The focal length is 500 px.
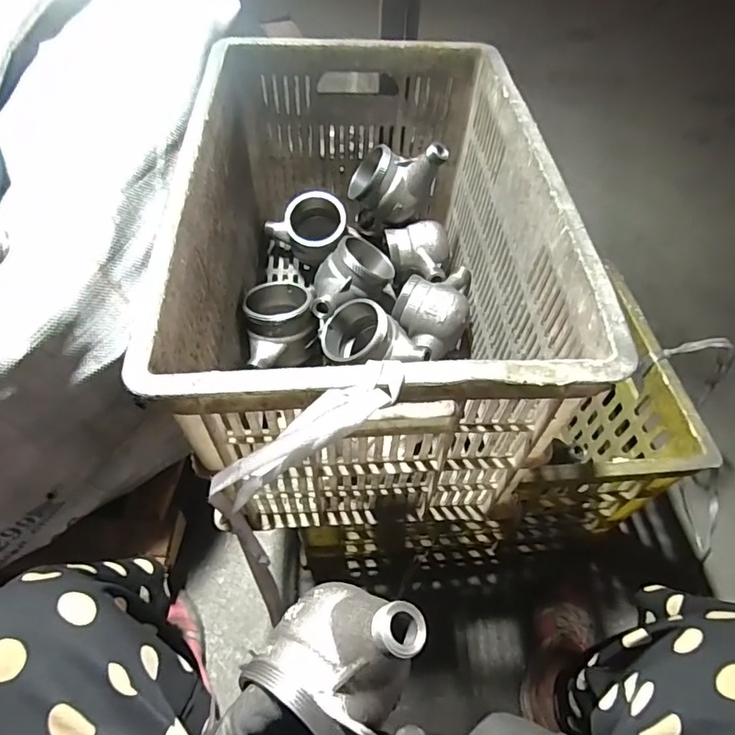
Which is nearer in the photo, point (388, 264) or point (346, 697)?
point (346, 697)

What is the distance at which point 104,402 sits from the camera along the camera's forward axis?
1.752ft

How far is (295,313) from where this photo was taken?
565 mm

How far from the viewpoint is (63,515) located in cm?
60.0

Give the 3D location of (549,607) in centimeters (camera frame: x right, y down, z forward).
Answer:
(26.9, 35.5, 74.3)

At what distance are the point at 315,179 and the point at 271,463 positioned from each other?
0.517 meters

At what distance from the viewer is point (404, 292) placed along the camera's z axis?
0.601 meters

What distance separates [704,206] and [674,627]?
55.55 inches

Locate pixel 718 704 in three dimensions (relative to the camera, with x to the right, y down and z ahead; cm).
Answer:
(23.4, 22.5, 33.5)

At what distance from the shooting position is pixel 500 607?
2.611 ft

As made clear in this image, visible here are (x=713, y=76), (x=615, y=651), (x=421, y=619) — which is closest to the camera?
(x=421, y=619)

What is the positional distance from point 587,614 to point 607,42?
6.038 ft

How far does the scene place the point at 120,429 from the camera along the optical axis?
574mm

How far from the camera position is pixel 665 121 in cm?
172.3

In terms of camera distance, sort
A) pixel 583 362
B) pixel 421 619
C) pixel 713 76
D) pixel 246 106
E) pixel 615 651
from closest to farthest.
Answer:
pixel 421 619 < pixel 583 362 < pixel 615 651 < pixel 246 106 < pixel 713 76

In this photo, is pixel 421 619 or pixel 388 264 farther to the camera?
pixel 388 264

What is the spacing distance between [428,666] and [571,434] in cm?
45.6

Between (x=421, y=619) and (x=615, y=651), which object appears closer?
(x=421, y=619)

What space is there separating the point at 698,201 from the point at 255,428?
5.216ft

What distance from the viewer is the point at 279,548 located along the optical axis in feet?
2.659

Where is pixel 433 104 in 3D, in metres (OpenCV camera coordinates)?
(0.082, -0.328, 0.630)

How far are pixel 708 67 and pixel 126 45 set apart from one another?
6.180 feet

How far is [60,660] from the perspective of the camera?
0.329 meters
